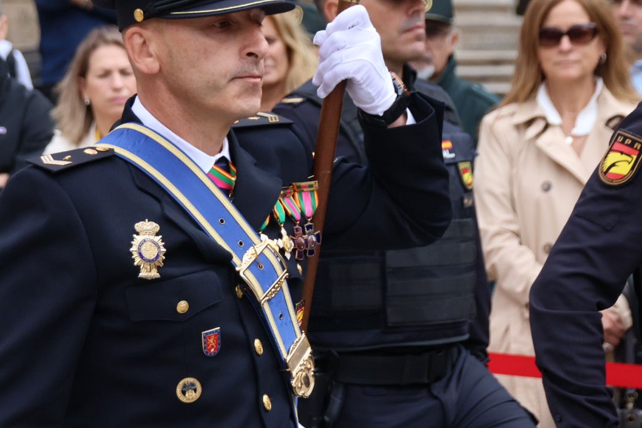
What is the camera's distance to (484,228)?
34.8 ft

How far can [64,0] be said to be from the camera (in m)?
15.8

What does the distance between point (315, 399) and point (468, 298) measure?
0.62 meters

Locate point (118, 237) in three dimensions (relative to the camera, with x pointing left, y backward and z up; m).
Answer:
(0.38, -5.31, -0.04)

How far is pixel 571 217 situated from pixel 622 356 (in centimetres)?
370

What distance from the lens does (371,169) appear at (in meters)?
6.58

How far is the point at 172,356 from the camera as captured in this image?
531 centimetres

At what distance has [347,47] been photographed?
21.1ft

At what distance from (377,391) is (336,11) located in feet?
5.04

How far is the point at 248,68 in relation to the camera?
18.7 ft

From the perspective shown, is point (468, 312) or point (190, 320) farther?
point (468, 312)

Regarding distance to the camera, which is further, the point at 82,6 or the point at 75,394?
the point at 82,6

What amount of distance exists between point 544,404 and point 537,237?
0.63 m

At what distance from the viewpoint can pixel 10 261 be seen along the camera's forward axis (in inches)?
206

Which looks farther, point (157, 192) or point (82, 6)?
point (82, 6)

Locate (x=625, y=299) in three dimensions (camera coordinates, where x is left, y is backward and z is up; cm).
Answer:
(-111, -1031, -31)

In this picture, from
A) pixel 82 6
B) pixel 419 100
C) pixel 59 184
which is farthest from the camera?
pixel 82 6

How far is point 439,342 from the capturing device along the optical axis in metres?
8.01

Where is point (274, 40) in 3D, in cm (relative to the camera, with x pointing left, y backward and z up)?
(18, -1071, 66)

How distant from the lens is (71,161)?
5.43 metres

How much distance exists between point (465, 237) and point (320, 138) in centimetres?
179

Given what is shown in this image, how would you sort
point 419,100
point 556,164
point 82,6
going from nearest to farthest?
point 419,100 < point 556,164 < point 82,6

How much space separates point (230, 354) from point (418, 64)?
8204 millimetres
